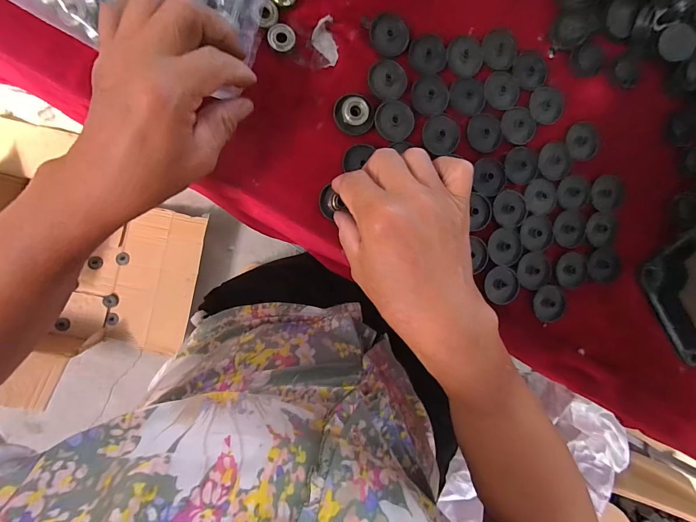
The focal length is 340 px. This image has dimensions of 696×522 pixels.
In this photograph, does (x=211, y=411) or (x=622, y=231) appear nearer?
(x=211, y=411)

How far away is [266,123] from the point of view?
26.6 cm

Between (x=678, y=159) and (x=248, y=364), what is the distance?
462mm

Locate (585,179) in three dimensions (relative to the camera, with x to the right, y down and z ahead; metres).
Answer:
(0.221, -0.076, 0.320)

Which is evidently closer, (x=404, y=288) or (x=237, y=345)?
(x=404, y=288)

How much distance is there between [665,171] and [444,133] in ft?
0.768

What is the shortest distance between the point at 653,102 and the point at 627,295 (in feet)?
0.616

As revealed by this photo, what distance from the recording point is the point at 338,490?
0.213 m

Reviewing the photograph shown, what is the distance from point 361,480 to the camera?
0.223 metres

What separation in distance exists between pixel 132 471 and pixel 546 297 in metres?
0.333

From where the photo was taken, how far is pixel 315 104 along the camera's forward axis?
28.1 cm

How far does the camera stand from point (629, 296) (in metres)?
0.331

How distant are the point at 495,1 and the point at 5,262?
41.6 cm

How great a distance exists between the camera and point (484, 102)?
30.3cm

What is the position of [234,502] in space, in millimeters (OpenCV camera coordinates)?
(-63, 133, 189)

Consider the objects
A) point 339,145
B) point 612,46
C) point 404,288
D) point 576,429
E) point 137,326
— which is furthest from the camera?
point 137,326

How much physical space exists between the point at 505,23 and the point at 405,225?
0.246m

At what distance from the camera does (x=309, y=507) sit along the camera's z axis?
197 mm

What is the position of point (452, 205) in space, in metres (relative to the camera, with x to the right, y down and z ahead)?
(0.067, -0.036, 0.222)

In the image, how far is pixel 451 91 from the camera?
0.973 ft

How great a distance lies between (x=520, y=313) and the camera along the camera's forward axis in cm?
31.5

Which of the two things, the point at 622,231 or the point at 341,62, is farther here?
the point at 622,231

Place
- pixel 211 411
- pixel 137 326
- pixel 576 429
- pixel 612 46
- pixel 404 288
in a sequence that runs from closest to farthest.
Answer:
pixel 404 288 → pixel 211 411 → pixel 612 46 → pixel 576 429 → pixel 137 326
